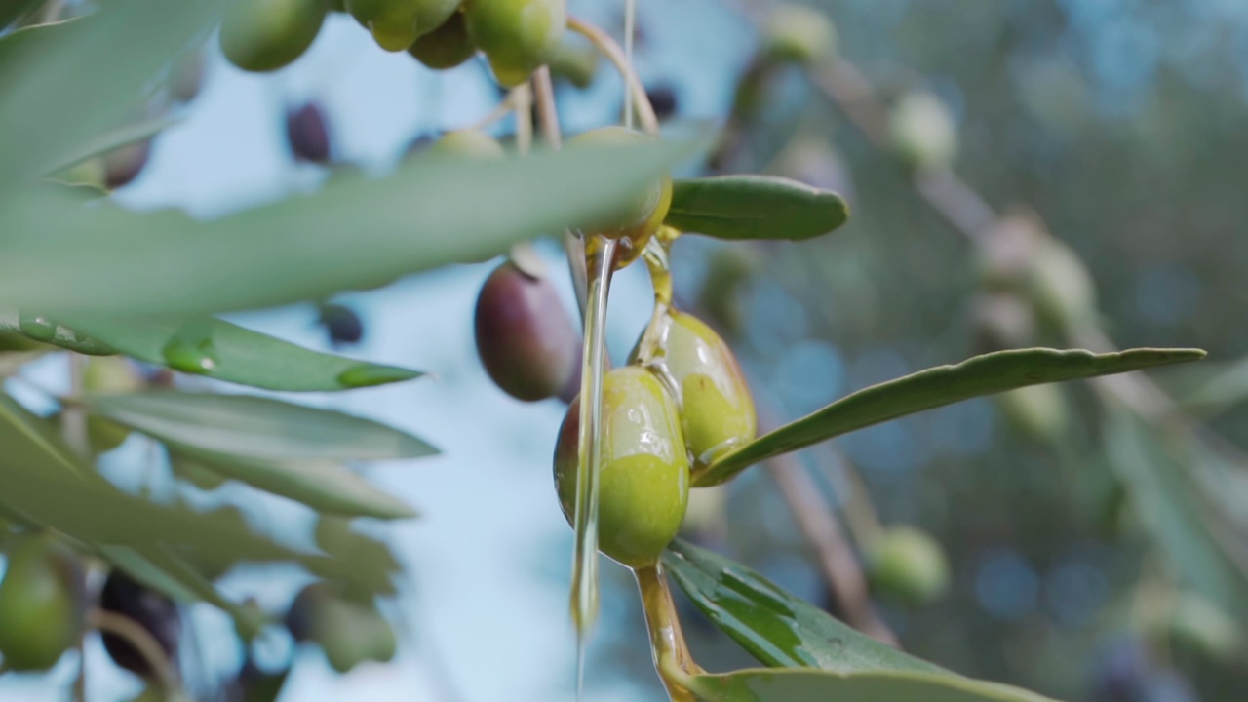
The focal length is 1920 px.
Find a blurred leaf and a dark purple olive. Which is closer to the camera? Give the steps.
Blurred leaf: at (937, 394), depth ≈ 20.0 cm
Dark purple olive: at (526, 334), depth ≈ 25.7 cm
Depths: 20.0 < 25.7
Closer: blurred leaf
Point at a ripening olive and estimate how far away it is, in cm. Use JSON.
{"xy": [632, 466], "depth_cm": 19.9}
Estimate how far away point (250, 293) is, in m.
0.132
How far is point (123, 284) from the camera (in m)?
0.134
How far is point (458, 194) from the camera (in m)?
0.136
